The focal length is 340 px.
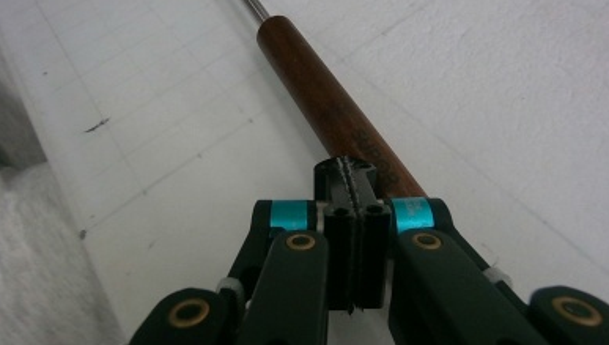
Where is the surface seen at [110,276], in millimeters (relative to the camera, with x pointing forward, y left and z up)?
(112, 63, -34)

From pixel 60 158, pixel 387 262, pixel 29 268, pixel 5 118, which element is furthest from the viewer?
pixel 5 118

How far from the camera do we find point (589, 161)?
11.0cm

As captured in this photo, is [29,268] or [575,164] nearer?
[575,164]

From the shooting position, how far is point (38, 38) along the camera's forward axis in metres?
0.180

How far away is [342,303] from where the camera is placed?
7.9cm

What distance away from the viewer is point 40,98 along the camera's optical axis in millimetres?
157

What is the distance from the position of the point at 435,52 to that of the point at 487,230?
7.7 cm

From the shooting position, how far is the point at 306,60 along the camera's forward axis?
0.130m

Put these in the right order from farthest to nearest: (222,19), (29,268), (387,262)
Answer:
(29,268)
(222,19)
(387,262)

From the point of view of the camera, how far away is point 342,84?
0.456ft

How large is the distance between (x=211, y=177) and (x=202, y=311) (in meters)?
0.076

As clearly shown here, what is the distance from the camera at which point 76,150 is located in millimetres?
140

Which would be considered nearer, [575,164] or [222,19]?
[575,164]

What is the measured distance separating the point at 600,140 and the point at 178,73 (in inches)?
6.47

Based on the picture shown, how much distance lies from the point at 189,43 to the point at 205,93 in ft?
0.115

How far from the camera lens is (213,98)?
0.472 feet

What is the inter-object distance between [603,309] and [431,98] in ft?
0.303

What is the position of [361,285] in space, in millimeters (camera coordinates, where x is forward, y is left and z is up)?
(78, -13, -26)

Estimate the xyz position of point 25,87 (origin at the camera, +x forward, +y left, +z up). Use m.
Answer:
(0.162, 0.132, 0.040)

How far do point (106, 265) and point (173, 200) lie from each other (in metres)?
0.030

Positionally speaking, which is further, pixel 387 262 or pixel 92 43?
pixel 92 43

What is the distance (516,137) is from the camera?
117 millimetres
